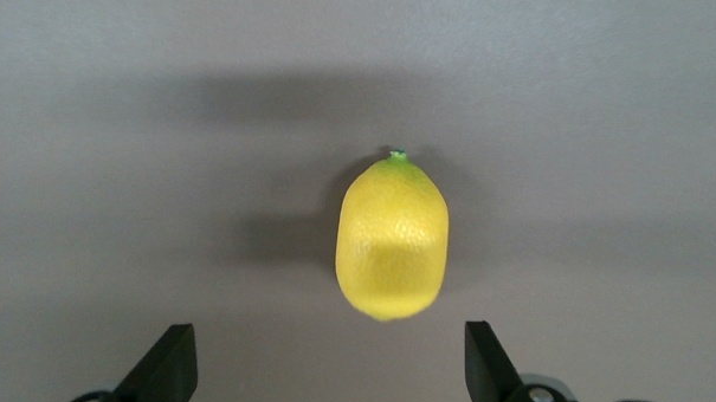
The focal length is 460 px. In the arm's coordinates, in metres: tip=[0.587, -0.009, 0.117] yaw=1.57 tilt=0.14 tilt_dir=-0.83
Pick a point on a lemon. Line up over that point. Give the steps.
Lemon: at (393, 237)
Spot straight below the gripper: (354, 247)
Offset right in the picture ≈ 0.020 m
Offset up in the picture ≈ 0.007 m
Picture right, in the arm's axes = (cos(yaw), sin(yaw)) = (cos(1.57), sin(1.57)) = (0.001, 1.000)
Picture up, in the arm's axes = (-sin(yaw), cos(yaw)) = (-1.000, 0.001)
Move = offset right × picture right + offset up × picture up = 0.020 × (0.001, 1.000) + 0.007 × (-1.000, 0.001) = (-0.007, 0.020) m
Target = tip + move = (0.587, -0.009) + (-0.007, 0.020) = (0.580, 0.011) m
Distance to move = √((-0.007)² + 0.020²) = 0.021 m
Lined up before moving (within 0.02 m)? 0.021 ≥ 0.02, so no
